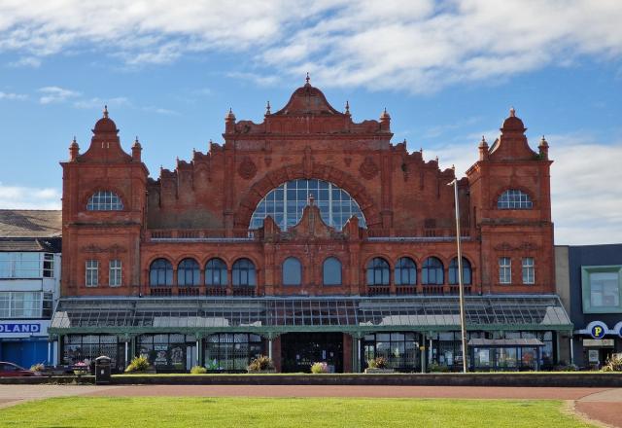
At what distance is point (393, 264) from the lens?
69750 millimetres

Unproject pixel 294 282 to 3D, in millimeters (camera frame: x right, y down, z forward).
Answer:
(-1067, 4560, 69125)

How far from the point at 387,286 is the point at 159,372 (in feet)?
52.7

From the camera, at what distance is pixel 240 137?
240ft

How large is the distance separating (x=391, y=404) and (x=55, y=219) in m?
47.8

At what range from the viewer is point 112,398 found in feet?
123

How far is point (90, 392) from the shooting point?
136 feet

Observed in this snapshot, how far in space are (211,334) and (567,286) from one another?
2415 cm

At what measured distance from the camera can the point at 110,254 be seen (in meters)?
69.2

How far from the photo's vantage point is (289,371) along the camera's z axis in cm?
6700

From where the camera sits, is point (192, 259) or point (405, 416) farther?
point (192, 259)

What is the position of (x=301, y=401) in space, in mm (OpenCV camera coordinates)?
(-318, 6434, 35719)

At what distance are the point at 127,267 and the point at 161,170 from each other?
26.6ft

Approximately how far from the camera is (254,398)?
37625 mm

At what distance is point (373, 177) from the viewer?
2881 inches

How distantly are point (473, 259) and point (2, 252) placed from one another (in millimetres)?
31517

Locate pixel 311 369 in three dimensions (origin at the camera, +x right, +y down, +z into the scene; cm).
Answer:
(3, 893, 5984)

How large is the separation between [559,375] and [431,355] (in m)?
21.3

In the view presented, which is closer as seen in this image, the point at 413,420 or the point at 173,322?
the point at 413,420

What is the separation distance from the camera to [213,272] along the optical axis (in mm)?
69875
